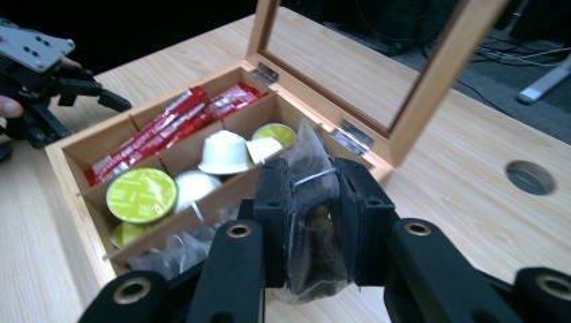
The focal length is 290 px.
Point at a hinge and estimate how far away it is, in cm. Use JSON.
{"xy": [348, 135], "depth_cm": 27.5}
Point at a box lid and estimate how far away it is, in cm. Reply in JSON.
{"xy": [385, 117], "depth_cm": 27.0}
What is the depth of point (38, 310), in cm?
25.3
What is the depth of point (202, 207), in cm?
23.8
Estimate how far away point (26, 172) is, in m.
0.354
